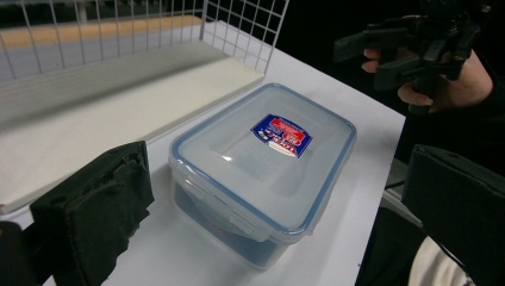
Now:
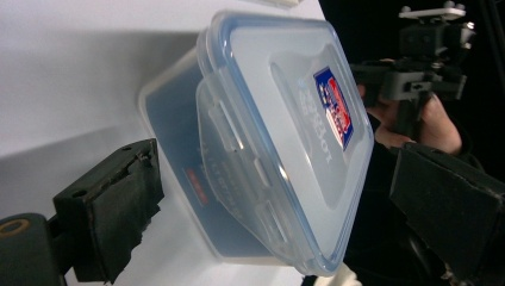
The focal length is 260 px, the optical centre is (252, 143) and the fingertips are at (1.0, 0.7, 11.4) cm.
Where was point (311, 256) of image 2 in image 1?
[275, 231]
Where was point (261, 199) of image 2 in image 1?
[229, 213]
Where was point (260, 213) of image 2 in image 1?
[233, 221]
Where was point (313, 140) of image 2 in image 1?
[258, 165]
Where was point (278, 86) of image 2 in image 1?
[220, 153]
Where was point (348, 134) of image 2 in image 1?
[303, 144]
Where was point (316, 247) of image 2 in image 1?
[275, 224]
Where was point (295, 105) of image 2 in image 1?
[236, 155]
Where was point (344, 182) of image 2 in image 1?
[304, 176]
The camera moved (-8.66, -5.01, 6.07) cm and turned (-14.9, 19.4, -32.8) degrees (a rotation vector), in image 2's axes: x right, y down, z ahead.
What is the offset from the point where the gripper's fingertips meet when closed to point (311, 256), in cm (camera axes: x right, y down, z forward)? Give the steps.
Match in image 1: (275, 231)
Lens distortion: small
Corrected for the turn = (275, 231) rotated by (14.9, -19.4, 32.8) degrees = (158, 139)
Shift in x = 158 − 311 = -153 px
Pixels from centre = 158 − 252 = -94 px
Depth = (focal length × move right − pixels from centre × move ahead) / shift = (260 × (-8.66) − (-94) × 6.07) / (-153) = (-2251.6 − (-570.58)) / (-153) = -1681.02 / (-153) = 11.0 cm
Right of the camera = (x − centre x) × depth / focal length = (311 − 252) × 11.0 / 260 = 2.5 cm
Down from the camera = (y − centre y) × depth / focal length = (256 − 143) × 11.0 / 260 = 4.8 cm
From the fingertips = (right, down, depth) − fingertips = (2.5, 4.8, 11.0) − (1.0, 0.7, 11.4) = (1.5, 4.1, -0.4) cm
Would the fingertips close on that exact spot? no
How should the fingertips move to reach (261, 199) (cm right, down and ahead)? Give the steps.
Match in image 1: (229, 213)
Lens distortion: small
Corrected for the turn = (229, 213) rotated by (14.9, -19.4, 32.8) degrees = (121, 99)
Shift in x = 121 − 261 = -140 px
Pixels from centre = 121 − 252 = -131 px
Depth = (focal length × move right − pixels from centre × move ahead) / shift = (260 × (-8.66) − (-131) × 6.07) / (-140) = (-2251.6 − (-795.17)) / (-140) = -1456.43 / (-140) = 10.4 cm
Right of the camera = (x − centre x) × depth / focal length = (261 − 252) × 10.4 / 260 = 0.4 cm
Down from the camera = (y − centre y) × depth / focal length = (199 − 143) × 10.4 / 260 = 2.2 cm
From the fingertips = (right, down, depth) − fingertips = (0.4, 2.2, 10.4) − (1.0, 0.7, 11.4) = (-0.6, 1.5, -1.0) cm
Would the fingertips close on that exact spot? maybe
